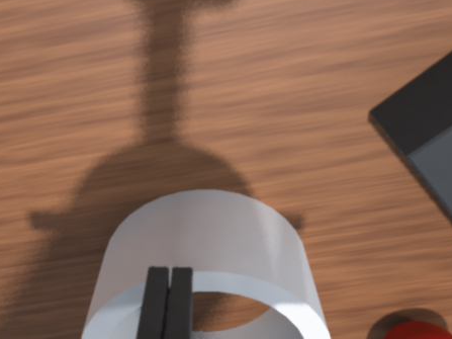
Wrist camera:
Operator: how should the end effector move to reach the roll of tape at <220, 260>, relative to itself
(Unit: cm)
Robot: right 1.5 cm, up 0.1 cm, forward 1.2 cm
Operator: in gripper-cam coordinates, is the surface at <23, 332> an up move or a down move?
Robot: down
Operator: How much left-right adjustment before the fingers are lined up with the surface at <23, 332> (cm)?
Robot: left 8.1 cm
